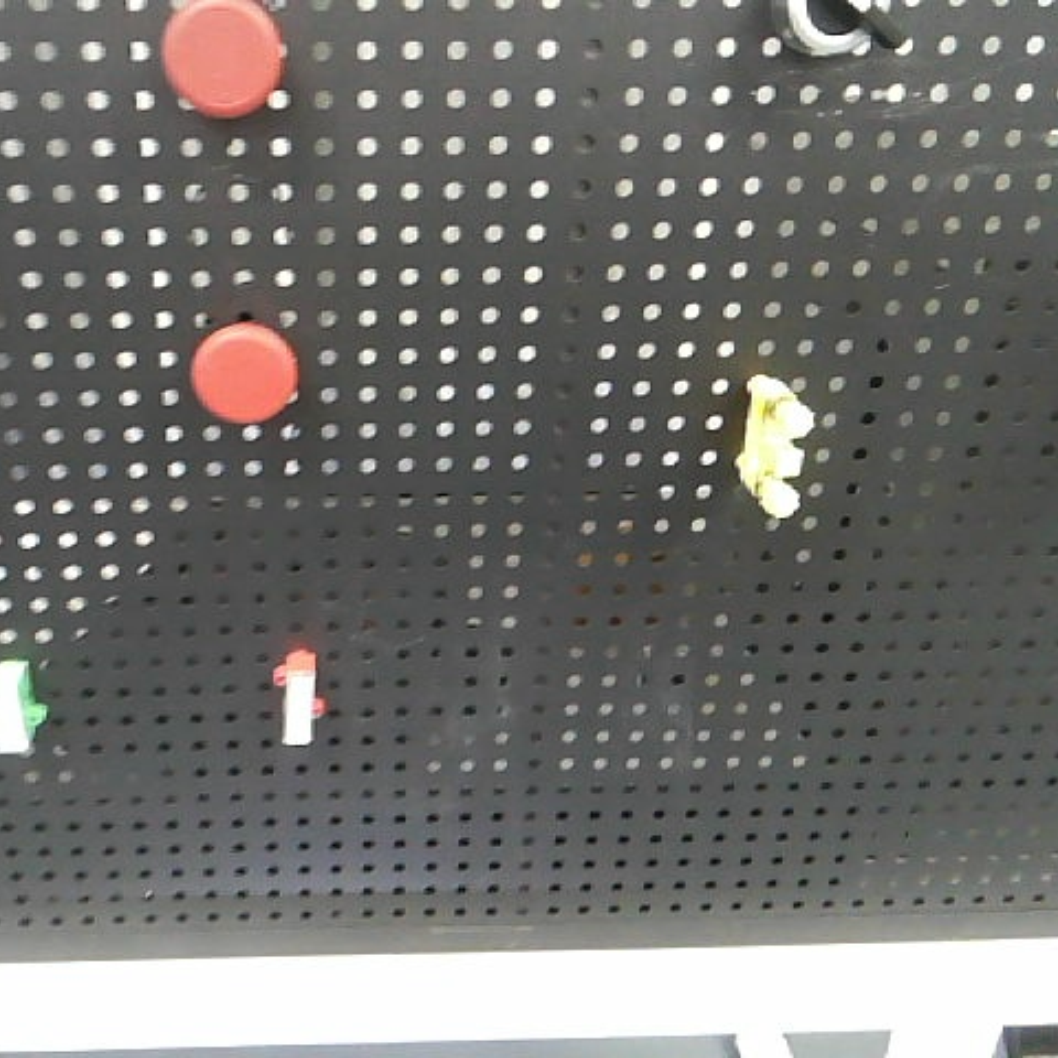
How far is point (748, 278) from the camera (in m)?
0.421
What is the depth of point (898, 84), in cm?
39.1
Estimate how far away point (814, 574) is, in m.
0.482
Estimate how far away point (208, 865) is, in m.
0.542
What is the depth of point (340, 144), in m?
0.391
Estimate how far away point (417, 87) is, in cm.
38.5
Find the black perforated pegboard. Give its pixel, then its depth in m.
(146, 479), 0.446 m
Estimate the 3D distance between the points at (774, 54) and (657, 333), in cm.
10.6
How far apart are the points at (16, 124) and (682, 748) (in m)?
0.394
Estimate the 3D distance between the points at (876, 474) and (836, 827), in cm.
19.2
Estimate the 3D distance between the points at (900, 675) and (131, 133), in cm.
40.9
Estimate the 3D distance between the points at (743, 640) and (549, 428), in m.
0.142
